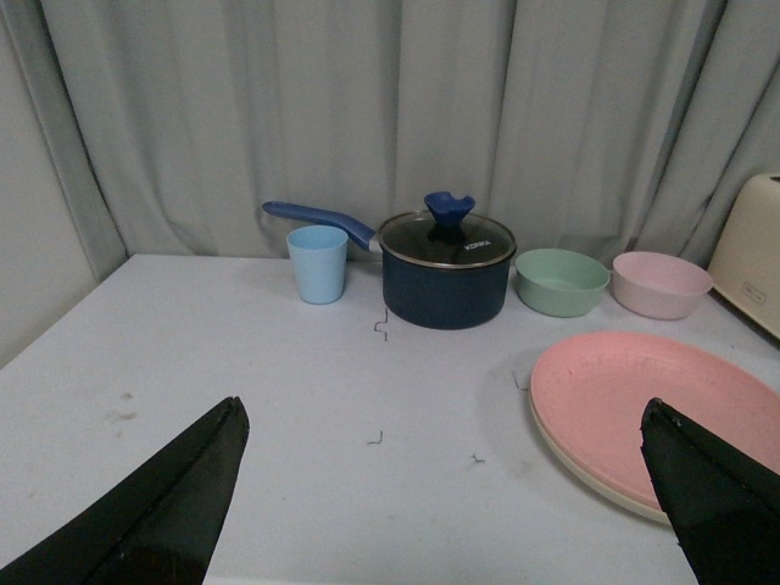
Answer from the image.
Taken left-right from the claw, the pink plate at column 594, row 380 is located 7.9 inches right.
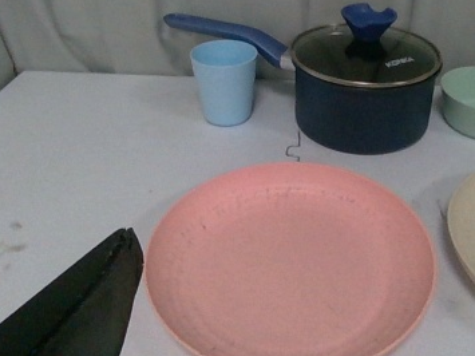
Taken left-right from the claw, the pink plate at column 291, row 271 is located 0.6 inches left.
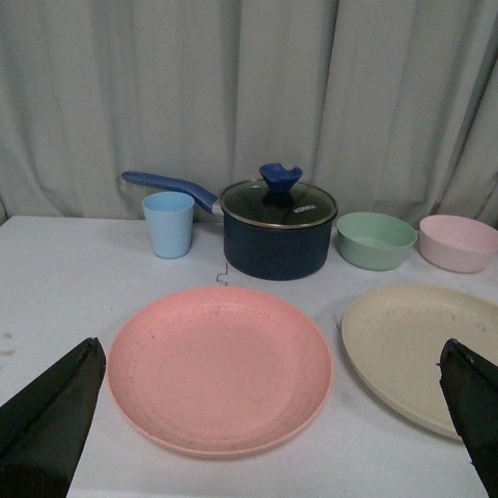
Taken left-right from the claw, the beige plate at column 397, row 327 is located 7.8 inches right.
